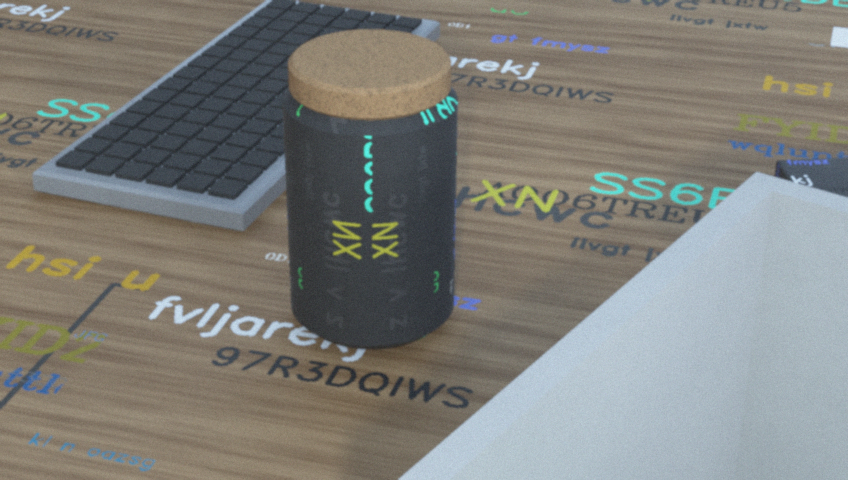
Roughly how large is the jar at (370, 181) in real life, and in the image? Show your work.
Physical size ≈ 14.8 cm
Edges: (370, 29), (370, 349)
Size in pixels = 349 - 29 = 320 px
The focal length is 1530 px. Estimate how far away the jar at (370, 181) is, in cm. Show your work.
Distance from the camera = focal length · physical size / size in pixels = 1530 · 14.8 / 320 = 70.8 cm
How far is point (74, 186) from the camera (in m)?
0.844
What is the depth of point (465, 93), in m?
0.982
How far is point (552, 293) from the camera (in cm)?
76.5
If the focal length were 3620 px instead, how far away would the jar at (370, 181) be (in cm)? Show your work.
Distance from the camera = focal length · physical size / size in pixels = 3620 · 14.8 / 320 = 167.4 cm
